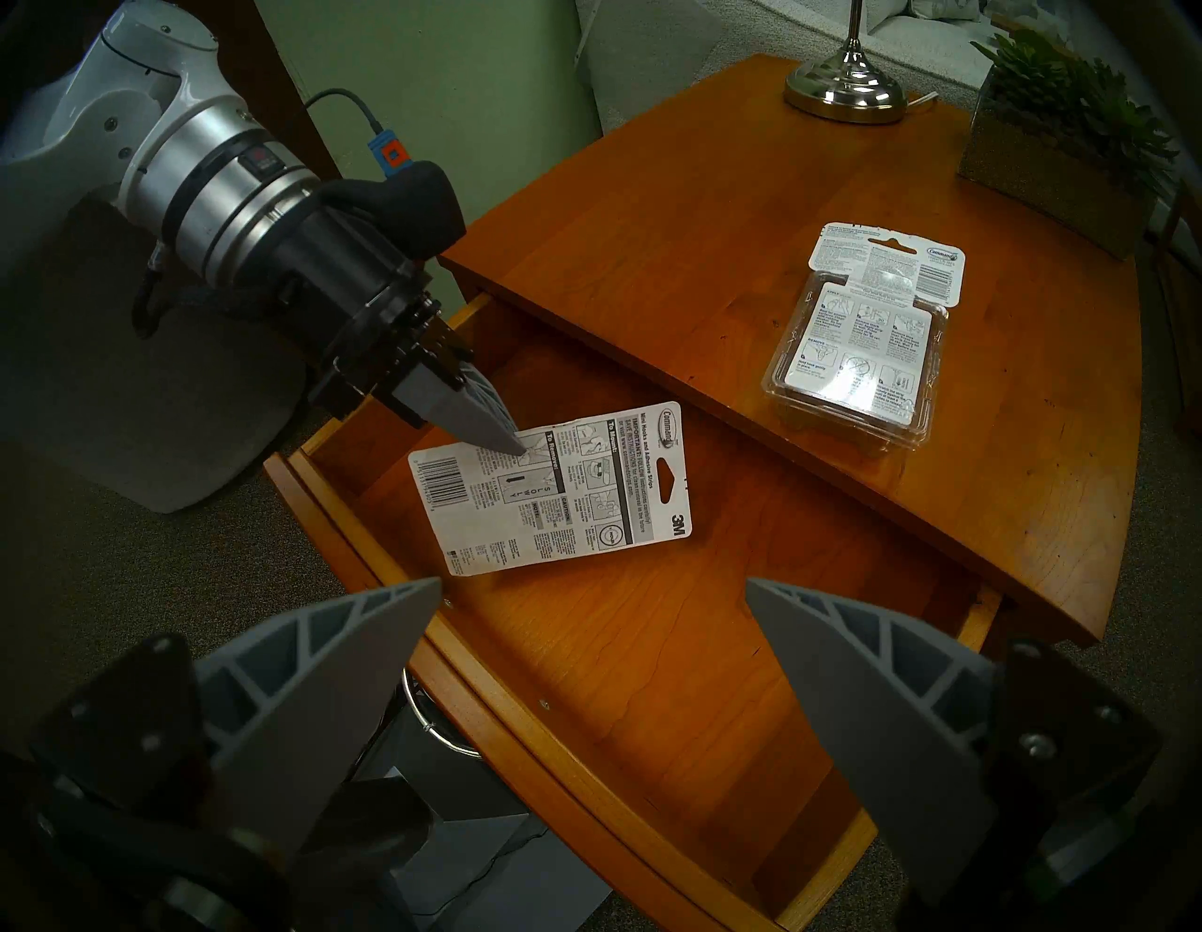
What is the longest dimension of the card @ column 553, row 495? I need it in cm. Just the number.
17.1
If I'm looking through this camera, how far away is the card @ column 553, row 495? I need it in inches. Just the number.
11.5
